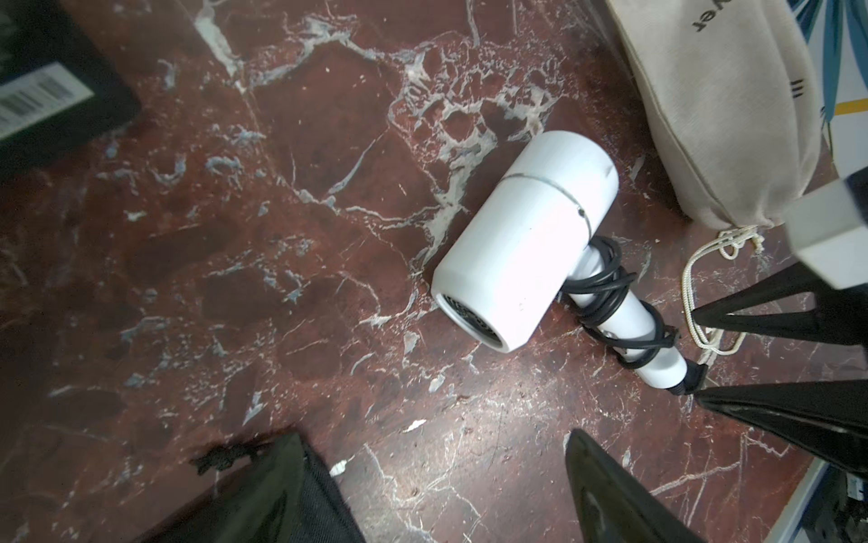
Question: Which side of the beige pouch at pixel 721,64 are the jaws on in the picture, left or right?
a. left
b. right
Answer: a

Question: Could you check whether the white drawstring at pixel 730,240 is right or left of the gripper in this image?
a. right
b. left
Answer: a

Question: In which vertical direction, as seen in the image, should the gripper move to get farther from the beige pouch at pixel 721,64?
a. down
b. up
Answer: a

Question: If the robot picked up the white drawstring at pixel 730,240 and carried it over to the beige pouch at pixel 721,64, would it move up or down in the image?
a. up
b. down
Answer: a

